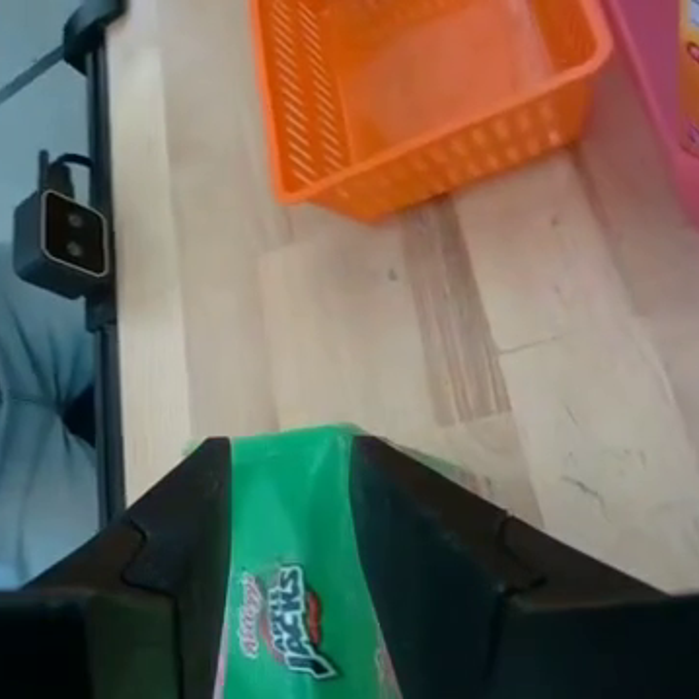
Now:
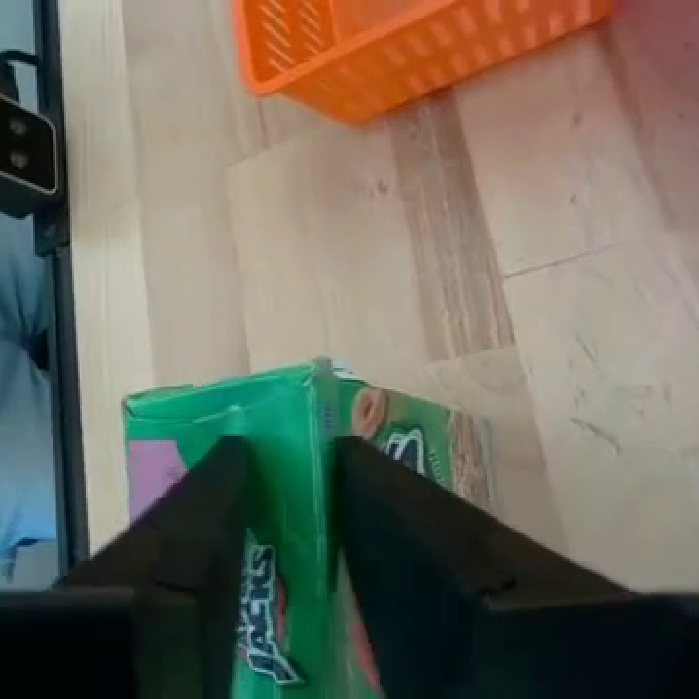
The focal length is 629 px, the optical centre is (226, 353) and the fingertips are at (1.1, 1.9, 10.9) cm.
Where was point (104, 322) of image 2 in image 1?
[147, 392]
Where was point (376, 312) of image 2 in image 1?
[390, 383]
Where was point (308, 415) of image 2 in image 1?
[337, 464]
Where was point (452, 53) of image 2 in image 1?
[449, 168]
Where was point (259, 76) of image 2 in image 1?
[288, 188]
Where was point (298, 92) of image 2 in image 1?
[321, 200]
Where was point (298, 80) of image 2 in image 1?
[321, 192]
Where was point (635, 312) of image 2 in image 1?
[612, 384]
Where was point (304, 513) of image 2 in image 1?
[333, 539]
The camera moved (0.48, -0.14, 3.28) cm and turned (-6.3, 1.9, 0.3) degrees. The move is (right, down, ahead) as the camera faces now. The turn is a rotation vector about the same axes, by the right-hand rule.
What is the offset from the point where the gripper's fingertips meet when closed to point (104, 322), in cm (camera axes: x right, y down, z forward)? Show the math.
Match in image 1: (147, 392)
Lens distortion: small
Corrected for the turn = (147, 392) rotated by (6.3, -1.9, -0.3) degrees = (126, 323)
Parallax in x = 126 − 104 = 22 px
Pixels from centre = 126 − 226 = -100 px
Depth = (focal length × move right − pixels from centre × move ahead) / parallax = (629 × 0.48 − (-100) × 3.28) / 22 = (301.92 − (-328)) / 22 = 629.92 / 22 = 28.6 cm
Right of the camera = (x − centre x) × depth / focal length = (104 − 226) × 28.6 / 629 = -5.5 cm
Down from the camera = (y − centre y) × depth / focal length = (322 − 353) × 28.6 / 629 = -1.4 cm
Offset = (right, down, depth) − fingertips = (-5.5, -1.4, 28.6) − (1.1, 1.9, 10.9) = (-6.6, -3.3, 17.7) cm
Between the fingers? no
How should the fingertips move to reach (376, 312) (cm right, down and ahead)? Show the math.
Match in image 1: (390, 383)
Lens distortion: small
Corrected for the turn = (390, 383) rotated by (6.3, -1.9, -0.3) degrees = (368, 313)
Parallax in x = 368 − 376 = -8 px, too small to triangulate
Depth by eye ≈ 21.4 cm
Right of the camera = (x − centre x) × depth / focal length = (376 − 226) × 21.4 / 629 = 5.1 cm
Down from the camera = (y − centre y) × depth / focal length = (312 − 353) × 21.4 / 629 = -1.4 cm
Offset = (right, down, depth) − fingertips = (5.1, -1.4, 21.4) − (1.1, 1.9, 10.9) = (4.0, -3.3, 10.5) cm
Between the fingers? no
